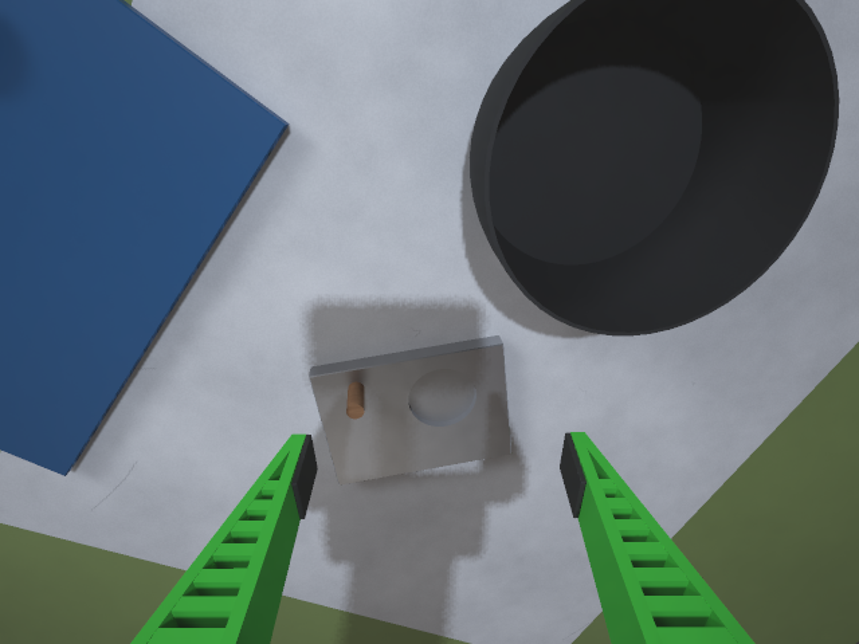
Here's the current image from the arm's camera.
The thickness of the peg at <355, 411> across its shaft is 0.8 centimetres.
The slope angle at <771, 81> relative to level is 85°.
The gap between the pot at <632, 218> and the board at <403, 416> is 3.8 centimetres.
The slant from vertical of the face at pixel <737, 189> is 7°.
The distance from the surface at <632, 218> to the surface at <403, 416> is 14.0 centimetres.
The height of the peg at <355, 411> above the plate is 1.9 centimetres.
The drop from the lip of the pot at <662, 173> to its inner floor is 5.7 centimetres.
